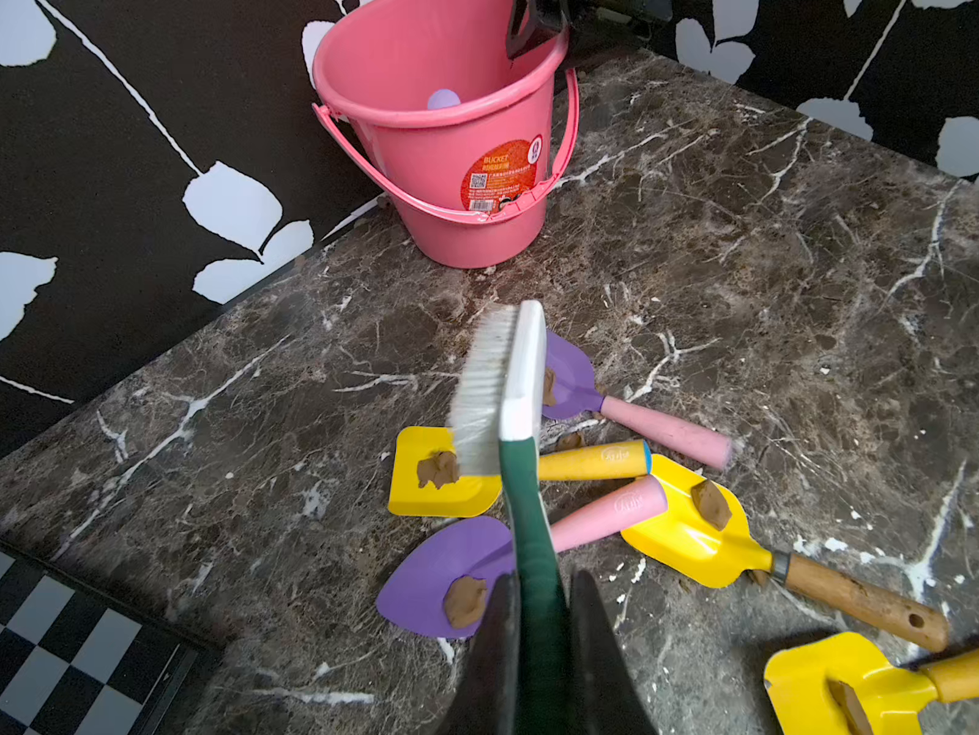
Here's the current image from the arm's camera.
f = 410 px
Operator: How wide must the gripper open to fit around the label? (in centimeters)
Robot: 4.8
Operator: how far away is the yellow trowel from the camera in this shot
(in centimeters)
Robot: 32.0
Operator: The label: how long? (in centimeters)
Robot: 8.0
Operator: From where the camera stands, is the bucket or the desk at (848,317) closer?
Robot: bucket
Operator: Can you measure the desk to the label at (502,174)? (in centimeters)
Robot: 34.5
